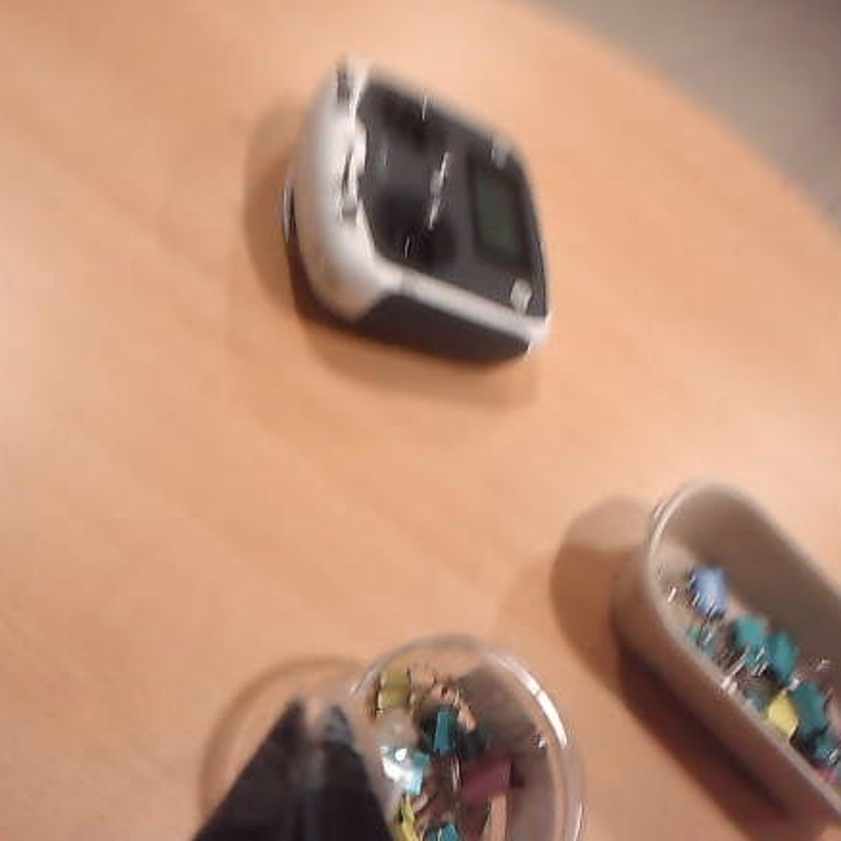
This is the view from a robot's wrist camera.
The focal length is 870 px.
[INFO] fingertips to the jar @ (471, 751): 29 centimetres
